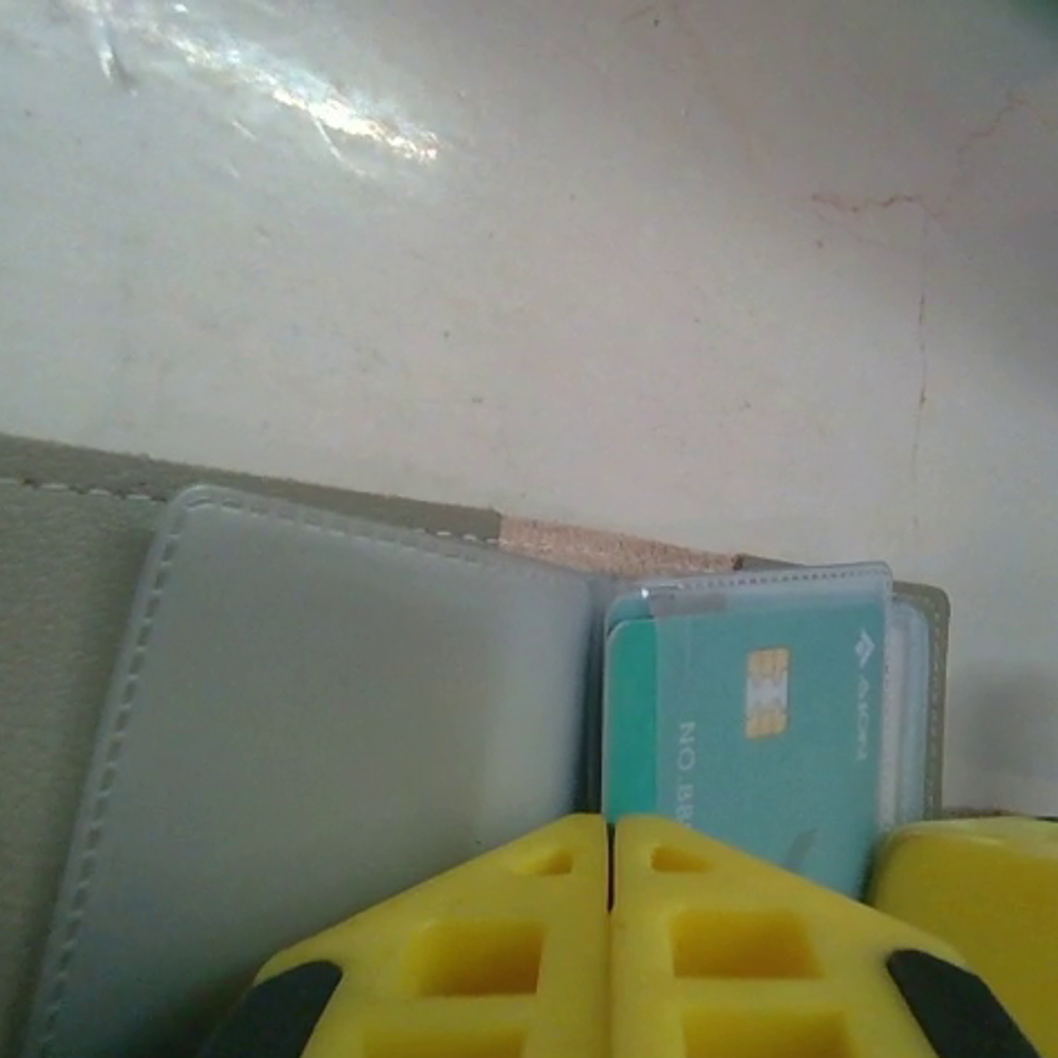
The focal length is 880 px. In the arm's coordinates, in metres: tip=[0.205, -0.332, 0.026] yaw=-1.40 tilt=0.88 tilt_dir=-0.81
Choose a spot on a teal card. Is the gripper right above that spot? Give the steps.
Teal card: pixel (766, 739)
Spot straight below the gripper: (533, 834)
Offset right in the picture ≈ 0.027 m
Offset up in the picture ≈ 0.009 m
Picture right, in the arm's axes = (cos(yaw), sin(yaw)) = (cos(-1.40), sin(-1.40)) = (0.170, -0.985)
Picture up, in the arm's axes = (-sin(yaw), cos(yaw)) = (0.985, 0.170)
Move = offset right × picture right + offset up × picture up = 0.027 × (0.170, -0.985) + 0.009 × (0.985, 0.170) = (0.013, -0.025) m
Goal = tip + move = (0.205, -0.332) + (0.013, -0.025) = (0.218, -0.357) m
Distance to move = √(0.013² + (-0.025)²) = 0.028 m
Lined up (within 0.02 m)? 0.028 ≥ 0.02, so no
